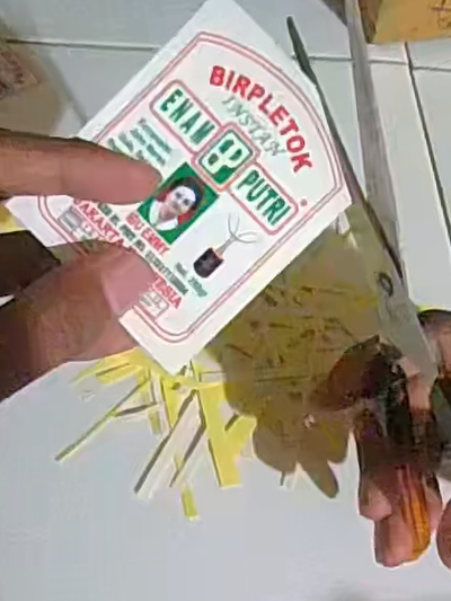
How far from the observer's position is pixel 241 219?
19.1 centimetres

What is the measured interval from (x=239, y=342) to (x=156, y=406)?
0.146ft

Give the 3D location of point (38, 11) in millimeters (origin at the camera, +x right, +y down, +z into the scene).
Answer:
(-109, -169, 412)

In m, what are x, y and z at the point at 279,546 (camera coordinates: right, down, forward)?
(0.020, 0.092, 0.263)

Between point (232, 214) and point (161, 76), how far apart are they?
0.135 feet

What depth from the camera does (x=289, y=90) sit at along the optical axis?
18.4cm

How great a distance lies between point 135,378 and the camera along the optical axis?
0.290 meters

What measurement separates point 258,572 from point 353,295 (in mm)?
124

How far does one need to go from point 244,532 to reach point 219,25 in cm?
17.8

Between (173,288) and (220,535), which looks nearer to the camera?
(173,288)

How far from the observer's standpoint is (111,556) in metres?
0.253

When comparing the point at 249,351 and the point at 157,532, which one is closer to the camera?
the point at 157,532

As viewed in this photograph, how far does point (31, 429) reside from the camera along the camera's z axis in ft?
0.903

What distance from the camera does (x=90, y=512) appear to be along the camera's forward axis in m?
0.261

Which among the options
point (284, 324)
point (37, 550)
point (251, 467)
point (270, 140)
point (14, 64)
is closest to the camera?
point (270, 140)

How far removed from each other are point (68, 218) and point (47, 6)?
28.0cm

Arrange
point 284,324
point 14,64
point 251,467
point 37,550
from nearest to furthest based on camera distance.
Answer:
point 37,550, point 251,467, point 284,324, point 14,64

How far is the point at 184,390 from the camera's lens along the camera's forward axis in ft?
0.940

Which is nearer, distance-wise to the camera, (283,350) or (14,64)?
(283,350)

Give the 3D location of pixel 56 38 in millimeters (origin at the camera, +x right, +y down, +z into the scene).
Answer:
(-97, -150, 403)

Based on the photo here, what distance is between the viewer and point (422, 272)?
0.588 meters

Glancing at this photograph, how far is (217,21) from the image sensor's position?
0.598 ft

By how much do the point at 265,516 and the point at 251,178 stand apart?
0.454ft
